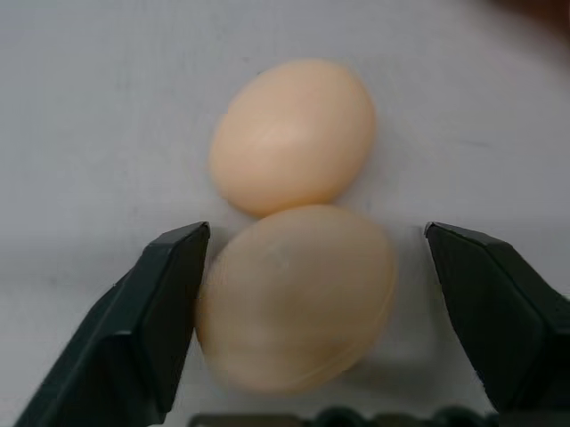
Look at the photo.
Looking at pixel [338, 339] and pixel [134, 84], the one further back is pixel [134, 84].
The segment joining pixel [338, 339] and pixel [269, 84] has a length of 6.7 cm.
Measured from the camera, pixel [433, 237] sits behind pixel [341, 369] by 2.1 cm.
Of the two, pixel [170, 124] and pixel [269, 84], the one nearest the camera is pixel [269, 84].
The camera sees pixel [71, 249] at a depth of 10.8 cm.
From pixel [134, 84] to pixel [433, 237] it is 11.9 cm.
